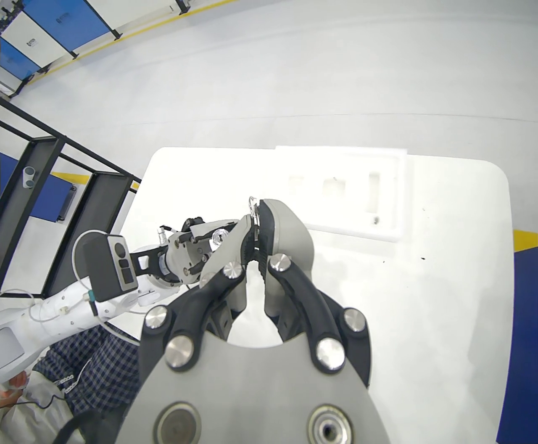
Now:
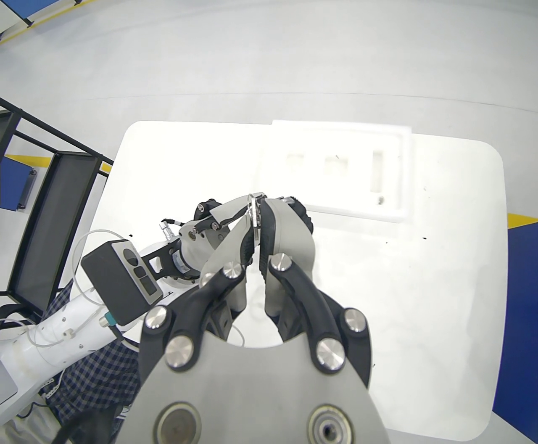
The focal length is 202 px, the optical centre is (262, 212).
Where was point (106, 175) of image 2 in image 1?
[135, 191]
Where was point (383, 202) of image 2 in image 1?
[378, 222]
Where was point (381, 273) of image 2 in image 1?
[378, 292]
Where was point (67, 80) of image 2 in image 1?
[107, 107]
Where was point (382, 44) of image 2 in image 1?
[396, 65]
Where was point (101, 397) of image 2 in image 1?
[113, 396]
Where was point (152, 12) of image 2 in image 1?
[182, 47]
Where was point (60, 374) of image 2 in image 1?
[79, 372]
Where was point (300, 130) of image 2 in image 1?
[301, 154]
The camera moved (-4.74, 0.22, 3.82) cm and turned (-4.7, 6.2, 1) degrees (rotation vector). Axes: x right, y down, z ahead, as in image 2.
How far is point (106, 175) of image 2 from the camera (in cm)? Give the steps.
In image 1: (135, 191)
Lens distortion: small
Without the rotation = (135, 191) rotated by (4.7, -6.2, -1) degrees = (100, 174)
Disparity in x = 100 − 106 = -6 px, too small to triangulate
Depth by eye ≈ 118.4 cm
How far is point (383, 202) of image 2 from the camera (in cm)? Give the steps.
In image 1: (378, 222)
Lens distortion: small
Without the rotation = (378, 222) rotated by (4.7, -6.2, -1) degrees = (351, 204)
Disparity in x = 351 − 383 = -32 px
Pixels from centre = 351 − 262 = 89 px
Depth = (focal length × move right − pixels from centre × move ahead) / disparity = (202 × (-4.74) − 89 × 3.82) / (-32) = (-957.48 − 339.98) / (-32) = -1297.46 / (-32) = 40.5 cm
